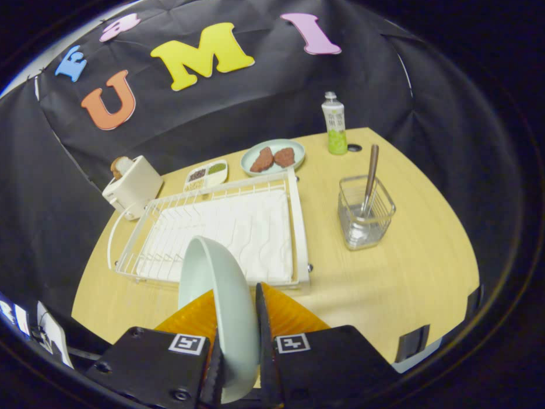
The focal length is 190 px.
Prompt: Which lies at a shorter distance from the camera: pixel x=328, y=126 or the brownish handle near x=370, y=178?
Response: brownish handle near x=370, y=178

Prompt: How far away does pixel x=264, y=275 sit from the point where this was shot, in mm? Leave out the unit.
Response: 302

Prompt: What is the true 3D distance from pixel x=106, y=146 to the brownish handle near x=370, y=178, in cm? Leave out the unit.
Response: 108.4

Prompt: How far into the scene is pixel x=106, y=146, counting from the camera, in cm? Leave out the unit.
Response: 62.1

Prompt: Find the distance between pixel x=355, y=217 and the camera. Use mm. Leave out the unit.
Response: 262

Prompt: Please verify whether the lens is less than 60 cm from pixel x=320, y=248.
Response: Yes

